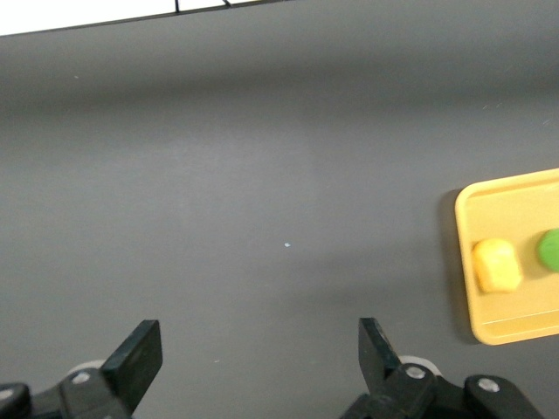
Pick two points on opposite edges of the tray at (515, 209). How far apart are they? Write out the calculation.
Real size ≈ 26.7 cm
Opposite edges: (505, 178), (527, 338)
Size in pixels = √((527 - 505)² + (338 - 178)²) = 162 px
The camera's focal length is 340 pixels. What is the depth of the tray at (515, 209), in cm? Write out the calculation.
Depth = focal length · real size / size in pixels = 340 · 26.7 / 162 = 56.0 cm
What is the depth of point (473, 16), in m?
0.544
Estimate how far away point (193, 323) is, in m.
0.557
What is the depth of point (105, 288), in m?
0.550
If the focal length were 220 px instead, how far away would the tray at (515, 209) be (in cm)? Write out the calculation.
Depth = focal length · real size / size in pixels = 220 · 26.7 / 162 = 36.3 cm
